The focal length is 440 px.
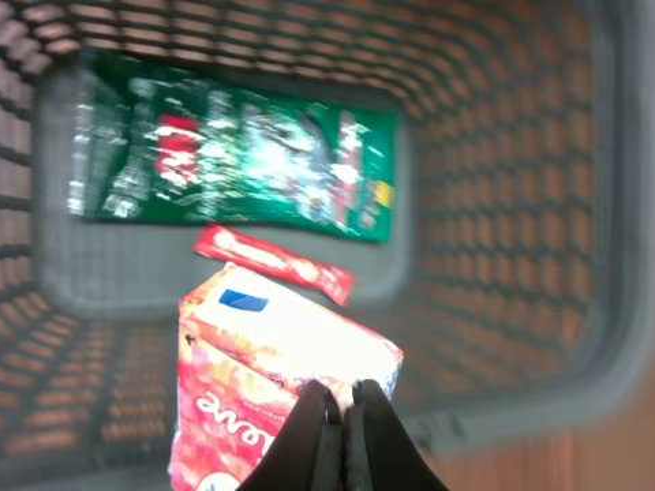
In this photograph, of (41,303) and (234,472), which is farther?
(41,303)

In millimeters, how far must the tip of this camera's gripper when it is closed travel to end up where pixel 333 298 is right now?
350

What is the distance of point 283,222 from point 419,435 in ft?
0.840

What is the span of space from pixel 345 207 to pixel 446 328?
15.1cm

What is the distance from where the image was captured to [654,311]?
0.267 meters

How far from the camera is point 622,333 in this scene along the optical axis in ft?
0.887

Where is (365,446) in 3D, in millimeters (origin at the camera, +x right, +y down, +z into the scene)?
(6, 34, 74)

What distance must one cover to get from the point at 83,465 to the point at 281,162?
291 mm

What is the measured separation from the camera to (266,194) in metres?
0.419

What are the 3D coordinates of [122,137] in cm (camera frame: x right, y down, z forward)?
(-17.4, -9.2, 38.3)

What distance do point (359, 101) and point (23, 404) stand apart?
0.368 m

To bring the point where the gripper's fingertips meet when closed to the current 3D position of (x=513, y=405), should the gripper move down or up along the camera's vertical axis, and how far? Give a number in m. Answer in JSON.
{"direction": "down", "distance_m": 0.054}

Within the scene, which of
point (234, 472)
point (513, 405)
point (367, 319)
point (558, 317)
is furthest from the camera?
point (367, 319)

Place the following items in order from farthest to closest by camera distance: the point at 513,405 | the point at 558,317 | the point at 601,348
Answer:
the point at 558,317, the point at 601,348, the point at 513,405

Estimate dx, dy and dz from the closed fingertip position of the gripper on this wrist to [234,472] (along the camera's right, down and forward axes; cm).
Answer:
(-2.6, 2.2, 1.4)

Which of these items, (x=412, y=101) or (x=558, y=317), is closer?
(x=558, y=317)

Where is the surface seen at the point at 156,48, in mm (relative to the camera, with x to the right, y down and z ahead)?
(-142, -164, 371)

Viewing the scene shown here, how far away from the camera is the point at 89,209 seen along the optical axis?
1.253ft

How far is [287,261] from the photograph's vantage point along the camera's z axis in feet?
1.413

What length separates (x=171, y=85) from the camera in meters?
0.392

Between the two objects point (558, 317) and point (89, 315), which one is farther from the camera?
point (89, 315)

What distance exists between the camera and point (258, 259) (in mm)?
423

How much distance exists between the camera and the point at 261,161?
418 millimetres

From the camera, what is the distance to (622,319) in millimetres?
272

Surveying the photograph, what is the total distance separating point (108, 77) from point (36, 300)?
0.625ft

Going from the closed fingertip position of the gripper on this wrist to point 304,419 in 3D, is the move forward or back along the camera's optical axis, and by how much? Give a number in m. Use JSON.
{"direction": "back", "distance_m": 0.021}

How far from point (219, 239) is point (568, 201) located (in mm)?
292
